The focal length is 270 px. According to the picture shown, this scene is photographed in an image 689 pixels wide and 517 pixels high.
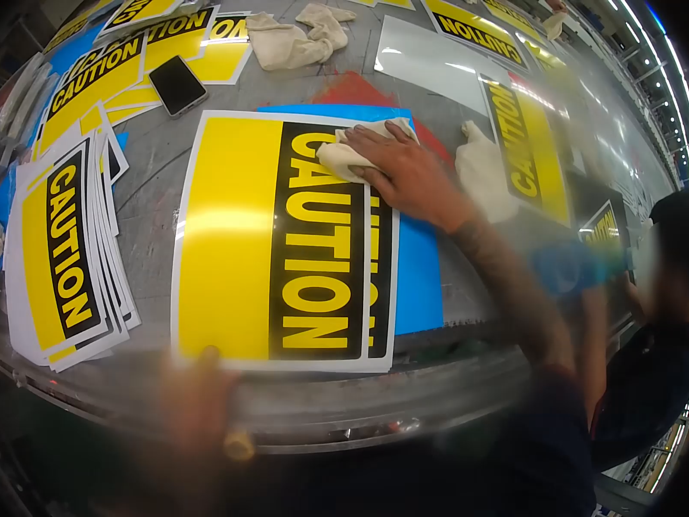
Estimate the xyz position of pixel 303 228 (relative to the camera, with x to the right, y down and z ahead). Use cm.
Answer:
(-5.1, -3.8, 32.8)

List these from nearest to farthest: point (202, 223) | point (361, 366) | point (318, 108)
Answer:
1. point (202, 223)
2. point (361, 366)
3. point (318, 108)

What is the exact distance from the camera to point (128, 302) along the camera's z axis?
0.278 m

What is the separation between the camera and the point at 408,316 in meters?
0.345

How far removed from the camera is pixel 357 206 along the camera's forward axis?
345mm

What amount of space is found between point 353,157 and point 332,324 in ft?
0.692

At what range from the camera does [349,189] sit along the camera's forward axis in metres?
0.346

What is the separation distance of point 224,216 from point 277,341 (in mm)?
167

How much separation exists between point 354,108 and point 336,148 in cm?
11.0

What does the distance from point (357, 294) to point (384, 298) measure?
0.035m

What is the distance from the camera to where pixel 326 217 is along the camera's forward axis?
13.20 inches

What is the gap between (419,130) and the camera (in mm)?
388

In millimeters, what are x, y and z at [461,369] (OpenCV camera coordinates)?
(181, 168, 353)

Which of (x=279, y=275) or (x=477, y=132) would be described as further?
(x=477, y=132)

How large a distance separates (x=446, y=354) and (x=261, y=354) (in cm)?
26.4

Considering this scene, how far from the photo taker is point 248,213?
0.310 meters

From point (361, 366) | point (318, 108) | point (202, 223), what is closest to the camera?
point (202, 223)

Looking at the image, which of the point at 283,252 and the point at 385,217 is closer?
the point at 283,252

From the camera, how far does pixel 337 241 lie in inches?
13.18

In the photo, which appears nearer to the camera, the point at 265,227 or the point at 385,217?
the point at 265,227

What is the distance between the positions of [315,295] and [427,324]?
16.2 cm

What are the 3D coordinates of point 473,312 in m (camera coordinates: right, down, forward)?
(0.199, 0.082, 0.365)

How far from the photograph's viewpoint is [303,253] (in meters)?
0.325
